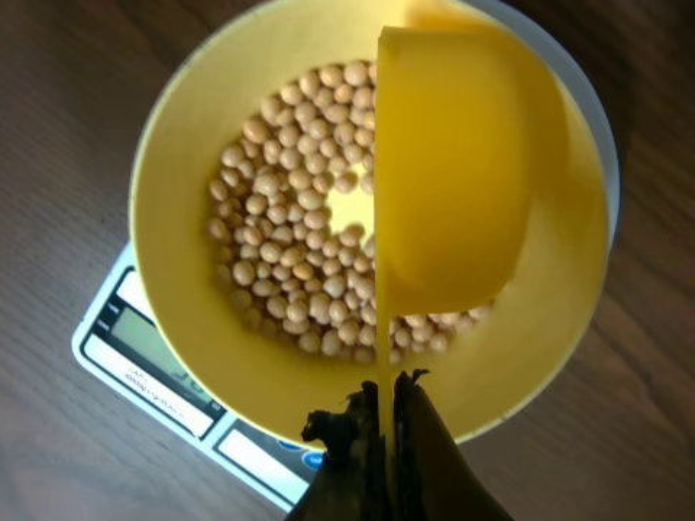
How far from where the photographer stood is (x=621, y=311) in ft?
0.64

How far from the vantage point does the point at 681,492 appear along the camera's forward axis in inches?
8.38

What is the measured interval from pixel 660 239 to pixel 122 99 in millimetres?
232

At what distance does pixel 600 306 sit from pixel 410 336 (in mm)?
98

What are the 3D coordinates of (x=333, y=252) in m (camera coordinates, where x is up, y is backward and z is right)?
(0.003, -0.156, -0.004)

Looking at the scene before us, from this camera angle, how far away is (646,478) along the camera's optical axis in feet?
0.70

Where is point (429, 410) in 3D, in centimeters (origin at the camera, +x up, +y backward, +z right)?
(-2.3, -7.1, 1.3)

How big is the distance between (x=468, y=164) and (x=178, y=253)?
0.300 ft

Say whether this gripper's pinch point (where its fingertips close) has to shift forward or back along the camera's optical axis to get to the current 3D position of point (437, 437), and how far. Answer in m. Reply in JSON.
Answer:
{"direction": "back", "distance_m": 0.032}

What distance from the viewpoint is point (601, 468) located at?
0.21m

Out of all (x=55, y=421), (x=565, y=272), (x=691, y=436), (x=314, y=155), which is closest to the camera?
(x=565, y=272)

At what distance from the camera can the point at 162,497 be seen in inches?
9.60

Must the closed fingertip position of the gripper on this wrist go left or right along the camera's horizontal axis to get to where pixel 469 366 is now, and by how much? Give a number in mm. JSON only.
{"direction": "right", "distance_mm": 32}

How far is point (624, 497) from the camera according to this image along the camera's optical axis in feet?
0.71

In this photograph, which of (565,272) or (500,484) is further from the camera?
(500,484)

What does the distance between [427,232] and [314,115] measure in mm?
77

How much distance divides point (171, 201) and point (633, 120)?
0.567ft

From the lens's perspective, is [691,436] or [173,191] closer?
[173,191]

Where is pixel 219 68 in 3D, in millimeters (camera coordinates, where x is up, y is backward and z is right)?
(52, -128, -34)

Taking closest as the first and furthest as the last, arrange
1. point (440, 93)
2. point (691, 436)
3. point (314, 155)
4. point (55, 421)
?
point (440, 93) → point (314, 155) → point (691, 436) → point (55, 421)

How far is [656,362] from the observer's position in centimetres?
20.0

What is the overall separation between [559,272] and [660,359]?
4.57 inches

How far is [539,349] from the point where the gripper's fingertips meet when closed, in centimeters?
5.9

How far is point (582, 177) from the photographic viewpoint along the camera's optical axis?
114 millimetres

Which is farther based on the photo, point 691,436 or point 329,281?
point 691,436

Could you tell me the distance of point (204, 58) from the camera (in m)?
0.12

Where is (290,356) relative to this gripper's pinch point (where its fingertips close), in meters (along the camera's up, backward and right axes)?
(0.003, -0.059, -0.024)
